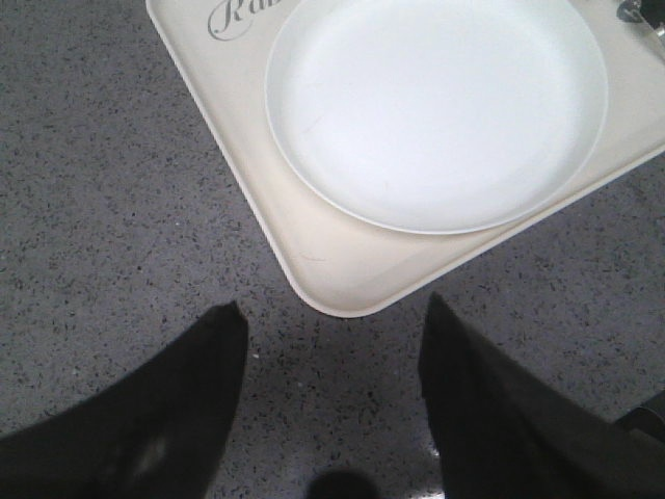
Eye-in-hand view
In this image, the depth of point (501,372) is roughly 8.6 centimeters.
The distance separating point (219,136) and point (55,270) is roughly 11.5 centimeters.
Point (501,372) and point (337,347) are 17.3 centimeters apart.
